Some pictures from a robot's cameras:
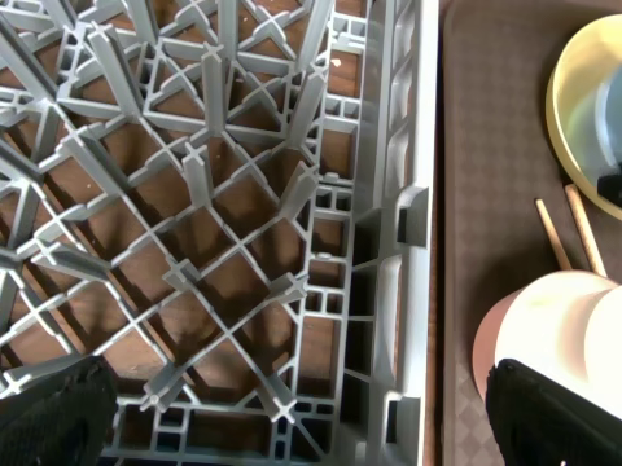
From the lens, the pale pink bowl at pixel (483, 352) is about 27.1 centimetres away.
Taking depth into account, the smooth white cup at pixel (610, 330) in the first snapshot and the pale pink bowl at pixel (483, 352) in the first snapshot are 7.4 centimetres apart.
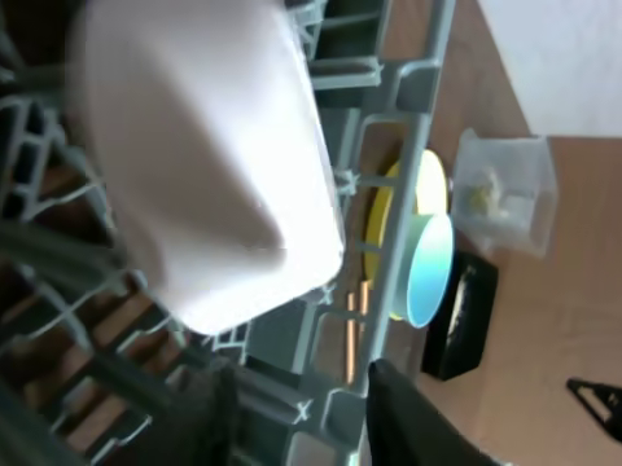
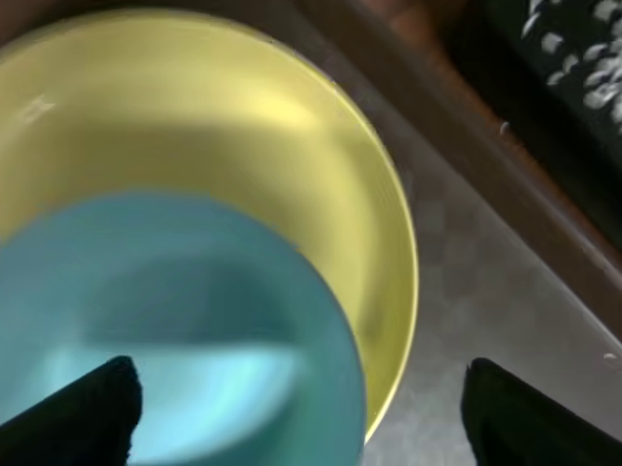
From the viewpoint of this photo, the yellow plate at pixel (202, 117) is 16.2 centimetres away.
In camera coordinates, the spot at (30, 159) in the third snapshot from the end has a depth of 25.0 centimetres.
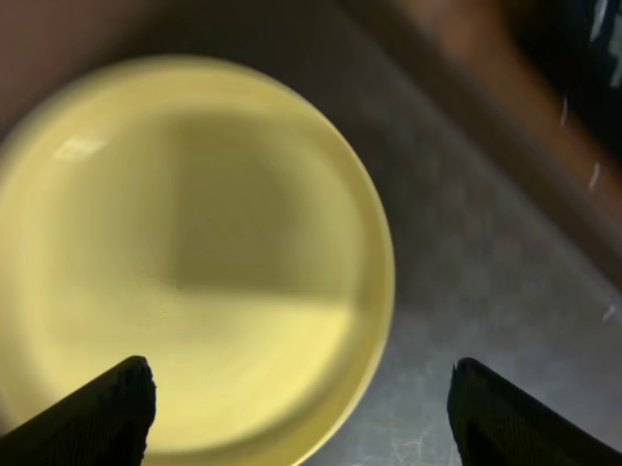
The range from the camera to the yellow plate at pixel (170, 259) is 20.1 centimetres.
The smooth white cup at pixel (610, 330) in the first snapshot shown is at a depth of 21.4 centimetres.
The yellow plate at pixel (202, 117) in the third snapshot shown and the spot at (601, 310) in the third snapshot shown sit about 17.4 centimetres from each other.
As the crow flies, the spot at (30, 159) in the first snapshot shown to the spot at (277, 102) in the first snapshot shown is 16.1 centimetres.
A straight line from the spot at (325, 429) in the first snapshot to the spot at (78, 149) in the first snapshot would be 20.6 centimetres long.
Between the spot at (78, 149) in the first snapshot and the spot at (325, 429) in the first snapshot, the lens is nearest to the spot at (78, 149) in the first snapshot.
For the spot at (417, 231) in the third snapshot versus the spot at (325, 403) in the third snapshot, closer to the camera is the spot at (325, 403) in the third snapshot.
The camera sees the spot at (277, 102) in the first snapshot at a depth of 29.1 centimetres.
